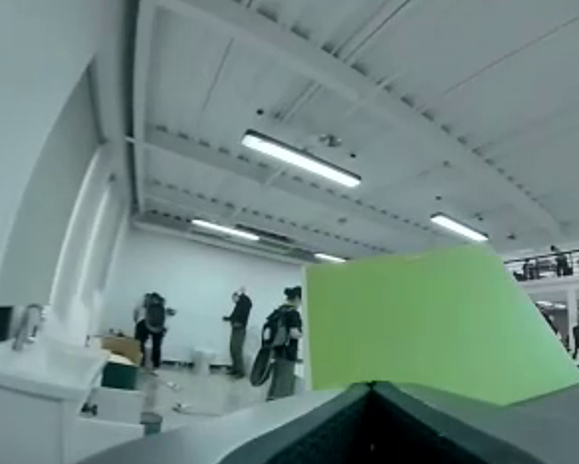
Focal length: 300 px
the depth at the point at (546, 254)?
about 337.8 centimeters
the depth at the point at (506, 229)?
about 363.9 centimeters
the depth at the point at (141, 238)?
about 475.9 centimeters
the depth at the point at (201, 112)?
about 276.3 centimeters
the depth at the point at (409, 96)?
about 201.2 centimeters
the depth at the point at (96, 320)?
about 380.4 centimeters
